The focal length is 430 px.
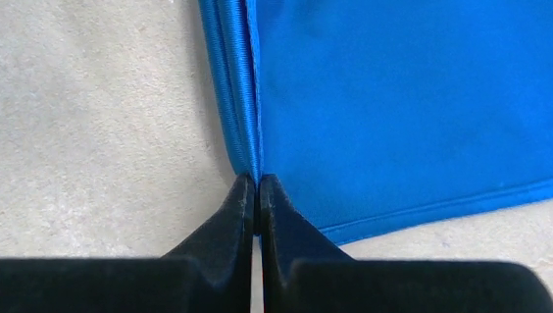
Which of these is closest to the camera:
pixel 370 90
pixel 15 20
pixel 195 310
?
pixel 195 310

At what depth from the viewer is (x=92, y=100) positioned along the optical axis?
0.15 metres

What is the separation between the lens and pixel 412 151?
174mm

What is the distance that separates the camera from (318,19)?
0.514 ft

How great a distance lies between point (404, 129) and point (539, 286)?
142 millimetres

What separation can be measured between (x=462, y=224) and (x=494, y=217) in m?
0.02

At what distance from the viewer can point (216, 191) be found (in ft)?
0.53

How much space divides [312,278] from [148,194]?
134 mm

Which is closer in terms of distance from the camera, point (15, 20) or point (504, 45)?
point (15, 20)

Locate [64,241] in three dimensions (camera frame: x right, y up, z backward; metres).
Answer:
(-0.078, -0.031, -0.154)

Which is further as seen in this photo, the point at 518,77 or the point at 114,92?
the point at 518,77

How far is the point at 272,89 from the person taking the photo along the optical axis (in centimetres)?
15.9

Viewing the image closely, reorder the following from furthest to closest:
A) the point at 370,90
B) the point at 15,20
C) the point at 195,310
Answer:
1. the point at 370,90
2. the point at 15,20
3. the point at 195,310

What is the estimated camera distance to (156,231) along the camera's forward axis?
160 millimetres

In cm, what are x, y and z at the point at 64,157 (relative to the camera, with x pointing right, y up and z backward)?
(-7.6, 0.0, -14.9)

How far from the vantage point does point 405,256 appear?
0.600ft

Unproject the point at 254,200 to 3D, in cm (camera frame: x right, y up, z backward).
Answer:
(-0.6, -1.2, -12.1)

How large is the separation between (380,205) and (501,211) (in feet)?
0.19

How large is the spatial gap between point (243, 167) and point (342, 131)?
41mm

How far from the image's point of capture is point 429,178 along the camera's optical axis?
0.18 metres

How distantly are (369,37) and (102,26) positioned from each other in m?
0.10

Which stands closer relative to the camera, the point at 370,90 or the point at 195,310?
the point at 195,310

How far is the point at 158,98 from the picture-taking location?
153mm
